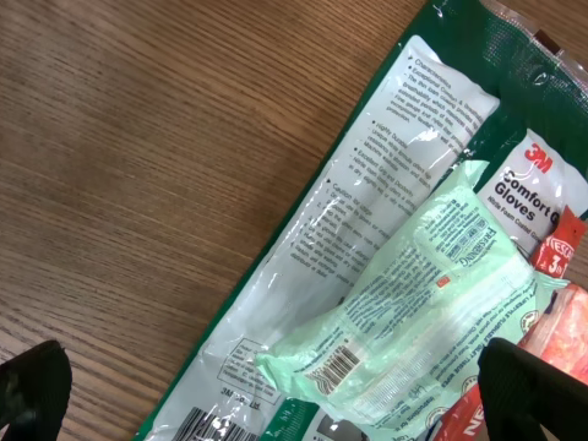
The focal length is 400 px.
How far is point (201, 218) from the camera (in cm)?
18.6
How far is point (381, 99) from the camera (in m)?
0.183
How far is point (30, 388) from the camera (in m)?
0.080
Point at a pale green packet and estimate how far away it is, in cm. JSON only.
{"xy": [377, 360], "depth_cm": 16.3}
